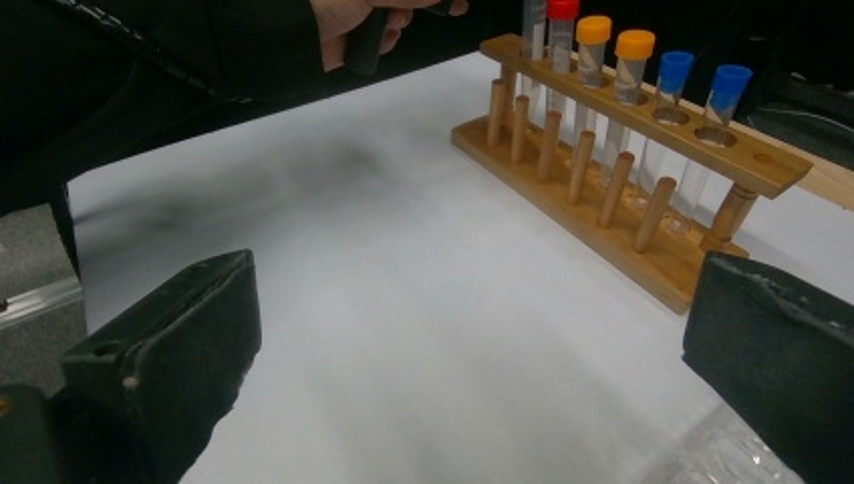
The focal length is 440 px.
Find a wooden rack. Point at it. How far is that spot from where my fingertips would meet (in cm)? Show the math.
Where the fingertips would meet: pixel (461, 267), depth ≈ 11.2 cm
Wooden rack: pixel (544, 166), depth ≈ 32.8 cm
Forward = object depth − fingertip depth = 32.8 − 11.2 = 21.6 cm
Right of the fingertips ≈ 8.0 cm
Down from the fingertips ≈ -6.3 cm
Distance = √(forward² + right² + down²) = √(21.6² + 8.0² + (-6.3)²) = 23.9 cm
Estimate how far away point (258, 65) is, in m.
0.25
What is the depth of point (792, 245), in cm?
30.8
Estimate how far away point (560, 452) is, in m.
0.21
